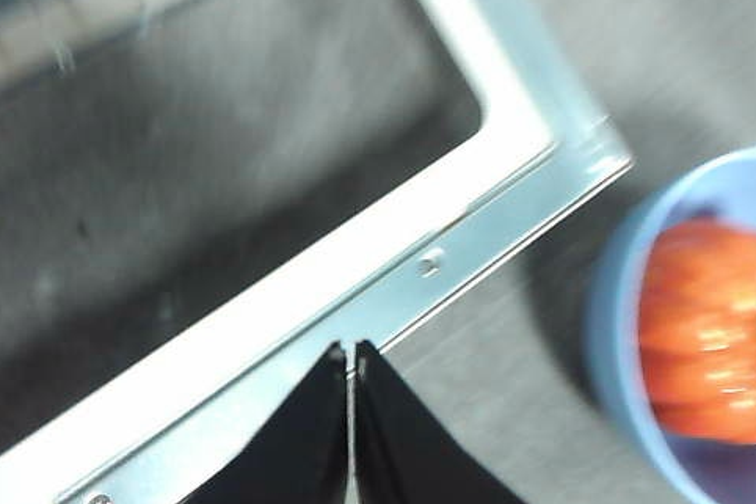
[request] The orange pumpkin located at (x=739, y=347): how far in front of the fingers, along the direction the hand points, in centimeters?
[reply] 11.2 cm.
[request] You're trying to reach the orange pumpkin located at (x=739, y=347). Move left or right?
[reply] Right.
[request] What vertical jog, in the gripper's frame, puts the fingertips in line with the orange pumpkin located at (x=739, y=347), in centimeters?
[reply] Down: 6.8 cm.
